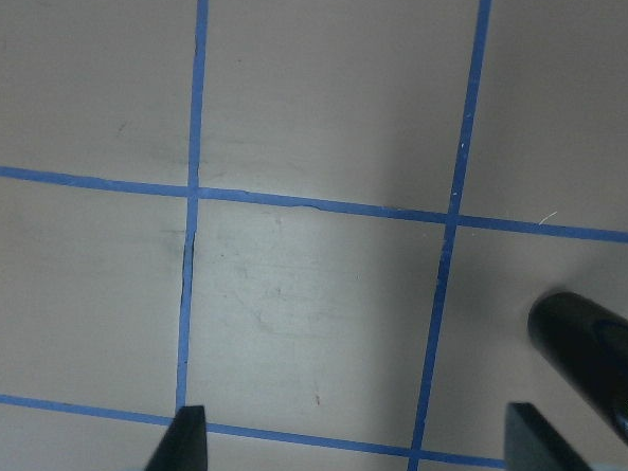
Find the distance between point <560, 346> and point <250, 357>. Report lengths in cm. Roughly 28.0 cm in a straight line.
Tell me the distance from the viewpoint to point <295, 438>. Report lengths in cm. The depth is 49.7 cm.
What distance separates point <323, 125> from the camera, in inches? Roughly 17.3 in.
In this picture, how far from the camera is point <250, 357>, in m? It's 0.484 m away.
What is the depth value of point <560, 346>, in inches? Somewhere near 15.7 in.
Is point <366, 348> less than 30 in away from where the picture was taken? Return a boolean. True
